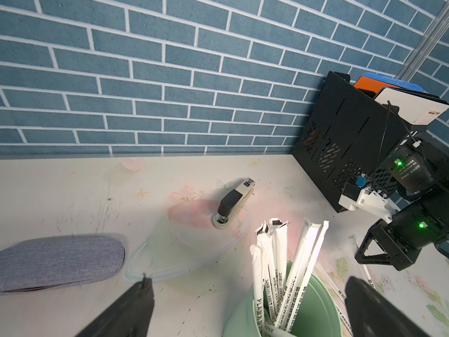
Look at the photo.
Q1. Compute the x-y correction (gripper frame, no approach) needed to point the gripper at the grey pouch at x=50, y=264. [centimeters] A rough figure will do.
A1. 28 left, 16 down

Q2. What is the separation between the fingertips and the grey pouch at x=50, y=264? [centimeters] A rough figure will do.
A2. 36

